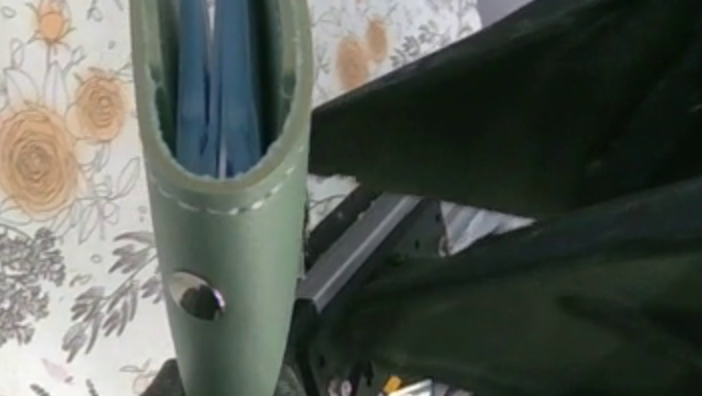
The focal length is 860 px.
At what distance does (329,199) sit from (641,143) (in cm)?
32.0

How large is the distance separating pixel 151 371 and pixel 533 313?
256mm

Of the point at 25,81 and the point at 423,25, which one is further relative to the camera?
the point at 423,25

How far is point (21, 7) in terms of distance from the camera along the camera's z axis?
30.8cm

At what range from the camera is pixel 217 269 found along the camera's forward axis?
8.6cm

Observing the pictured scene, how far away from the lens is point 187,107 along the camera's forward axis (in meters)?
0.090

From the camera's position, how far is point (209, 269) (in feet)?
0.283

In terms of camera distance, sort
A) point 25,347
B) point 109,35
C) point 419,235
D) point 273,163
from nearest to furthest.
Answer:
point 273,163 < point 25,347 < point 109,35 < point 419,235

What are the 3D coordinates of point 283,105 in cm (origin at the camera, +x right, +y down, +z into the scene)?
(-0.7, -1.0, 9.1)

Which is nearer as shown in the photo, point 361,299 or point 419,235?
point 361,299

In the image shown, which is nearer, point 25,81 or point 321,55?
point 25,81

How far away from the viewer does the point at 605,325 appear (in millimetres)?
135

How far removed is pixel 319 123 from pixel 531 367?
60 mm

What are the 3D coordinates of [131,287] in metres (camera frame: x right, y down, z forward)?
(-0.092, 0.037, 0.347)

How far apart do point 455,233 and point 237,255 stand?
1.780 ft

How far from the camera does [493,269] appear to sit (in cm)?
12.8

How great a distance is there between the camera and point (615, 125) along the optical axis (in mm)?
181

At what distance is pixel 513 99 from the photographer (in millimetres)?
173

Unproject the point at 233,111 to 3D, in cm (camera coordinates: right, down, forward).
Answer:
(-1.2, -0.9, 9.0)

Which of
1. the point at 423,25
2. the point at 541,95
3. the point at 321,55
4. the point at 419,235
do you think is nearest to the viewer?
the point at 541,95

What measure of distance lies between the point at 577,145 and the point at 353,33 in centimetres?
36.5

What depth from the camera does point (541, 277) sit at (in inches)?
5.01

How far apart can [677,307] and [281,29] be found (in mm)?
77
